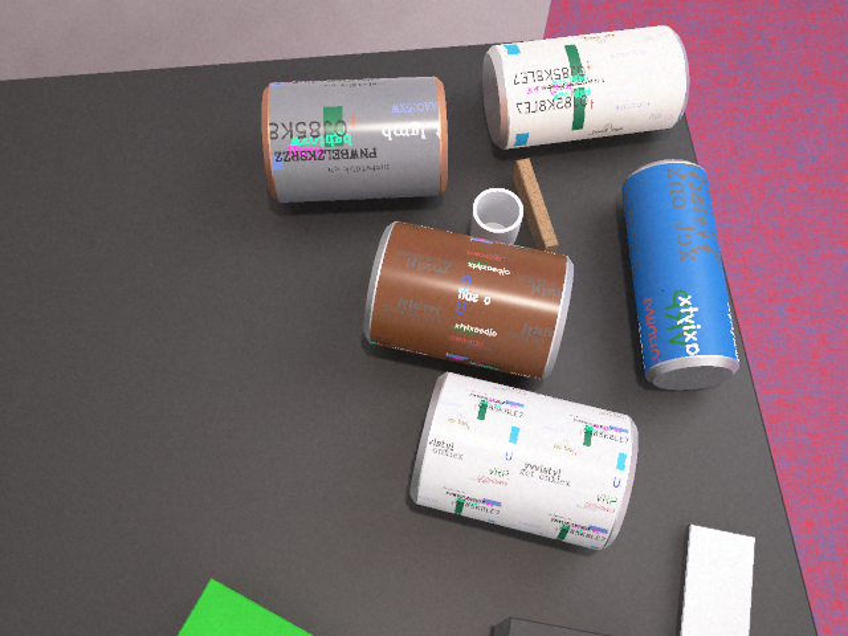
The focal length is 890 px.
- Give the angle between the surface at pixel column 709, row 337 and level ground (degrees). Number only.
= 9
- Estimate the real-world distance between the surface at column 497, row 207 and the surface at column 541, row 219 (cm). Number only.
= 2.9
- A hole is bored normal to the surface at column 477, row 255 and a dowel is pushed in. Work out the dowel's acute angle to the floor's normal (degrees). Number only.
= 22
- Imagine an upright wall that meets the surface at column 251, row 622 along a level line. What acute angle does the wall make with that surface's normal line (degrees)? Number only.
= 0
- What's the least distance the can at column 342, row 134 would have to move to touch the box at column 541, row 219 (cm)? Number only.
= 4.7
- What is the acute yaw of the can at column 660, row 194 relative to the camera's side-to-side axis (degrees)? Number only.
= 88
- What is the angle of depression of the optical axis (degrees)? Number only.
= 68
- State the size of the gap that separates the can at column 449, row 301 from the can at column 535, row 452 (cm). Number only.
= 1.1
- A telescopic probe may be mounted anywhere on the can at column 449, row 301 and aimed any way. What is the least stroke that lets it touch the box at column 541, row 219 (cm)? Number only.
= 1.8
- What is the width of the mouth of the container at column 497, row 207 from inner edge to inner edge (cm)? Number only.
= 2.6
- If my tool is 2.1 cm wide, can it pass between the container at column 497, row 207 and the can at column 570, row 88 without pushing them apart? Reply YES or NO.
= YES
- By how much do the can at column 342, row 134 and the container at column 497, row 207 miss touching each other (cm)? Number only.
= 2.2
